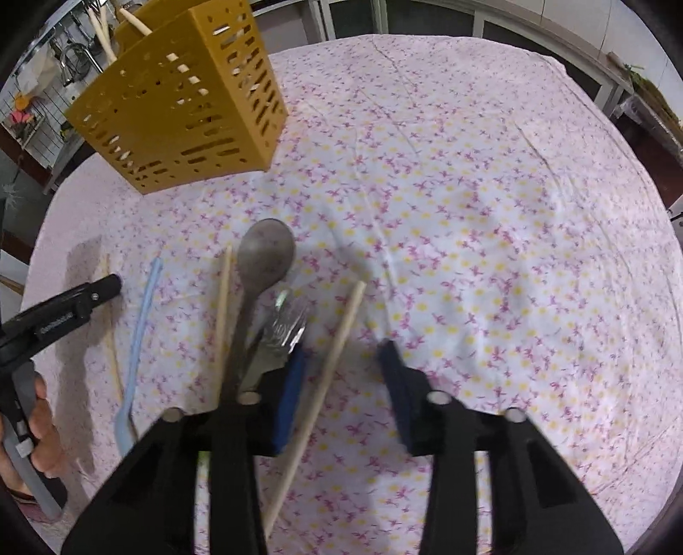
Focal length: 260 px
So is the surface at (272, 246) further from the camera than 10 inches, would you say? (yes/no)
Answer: No
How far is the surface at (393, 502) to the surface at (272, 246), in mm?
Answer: roughly 156 millimeters
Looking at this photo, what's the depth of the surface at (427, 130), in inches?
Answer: Somewhere near 6.4 inches.
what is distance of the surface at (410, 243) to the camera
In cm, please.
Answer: It's roughly 13.7 centimeters from the lens.
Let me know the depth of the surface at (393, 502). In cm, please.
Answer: Roughly 9.4 centimeters.
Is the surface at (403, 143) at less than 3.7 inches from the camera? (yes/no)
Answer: No
